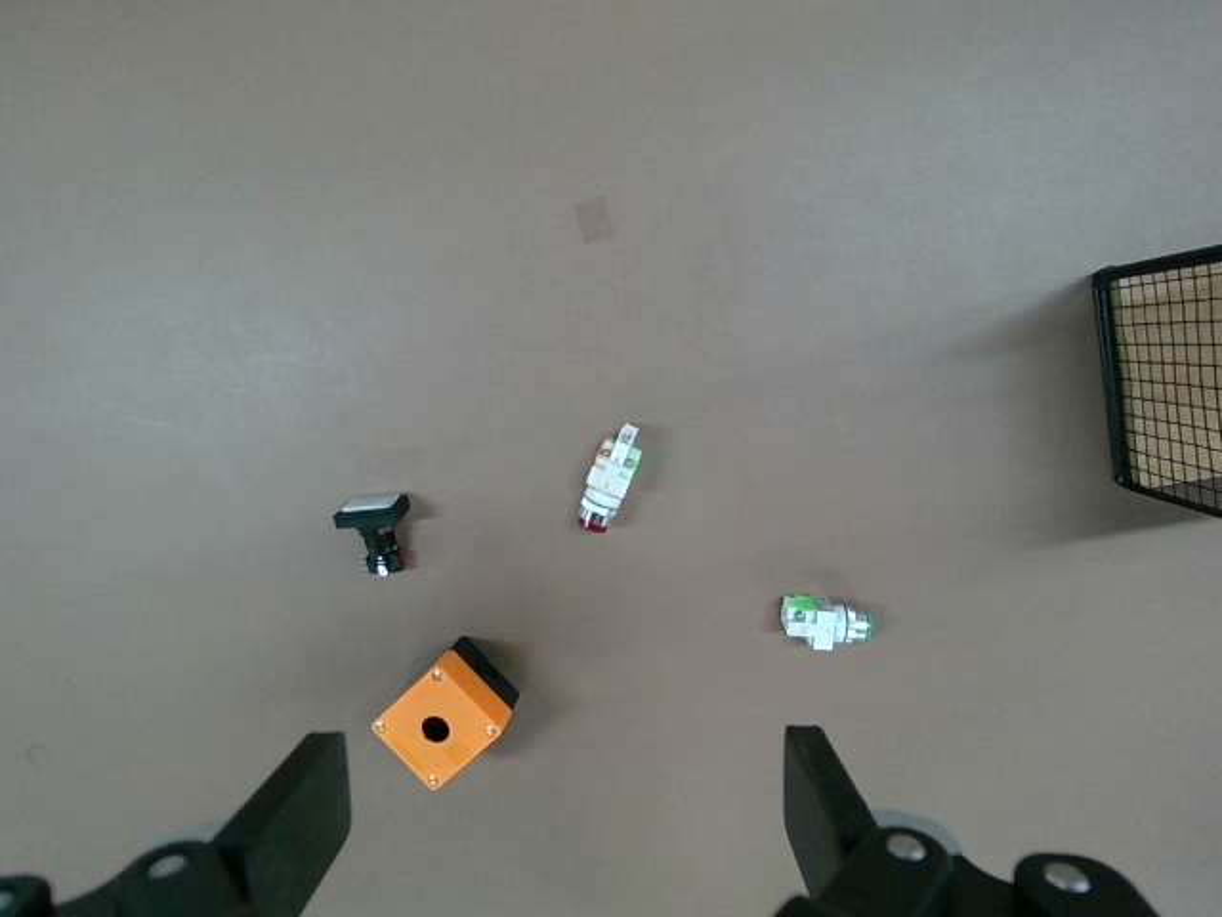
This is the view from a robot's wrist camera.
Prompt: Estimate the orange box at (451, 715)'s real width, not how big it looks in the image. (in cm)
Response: About 9.8 cm.

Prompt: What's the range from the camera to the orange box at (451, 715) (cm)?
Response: About 55.6 cm.

